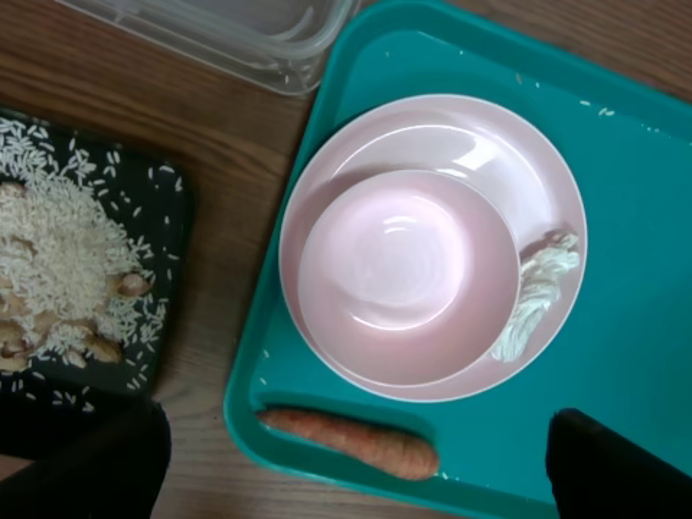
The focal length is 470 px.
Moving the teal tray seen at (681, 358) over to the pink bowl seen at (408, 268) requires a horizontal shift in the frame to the left.
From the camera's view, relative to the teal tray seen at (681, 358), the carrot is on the left.
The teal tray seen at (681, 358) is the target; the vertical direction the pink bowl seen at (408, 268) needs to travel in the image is down.
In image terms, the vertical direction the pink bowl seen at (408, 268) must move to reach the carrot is down.
